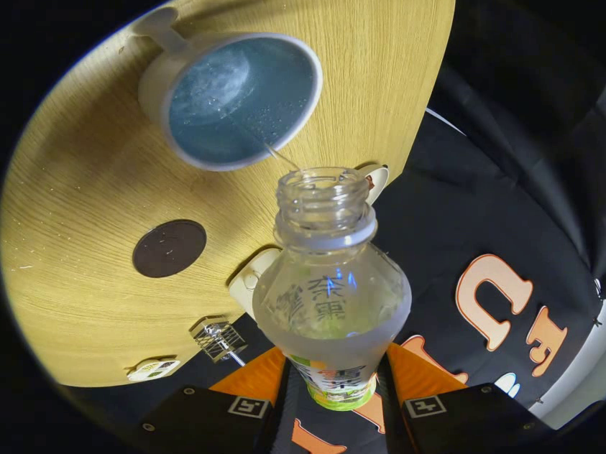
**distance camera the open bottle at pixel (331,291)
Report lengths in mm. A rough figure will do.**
about 73 mm

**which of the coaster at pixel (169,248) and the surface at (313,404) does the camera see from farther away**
the surface at (313,404)

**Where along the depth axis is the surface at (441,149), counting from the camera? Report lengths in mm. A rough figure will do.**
about 804 mm

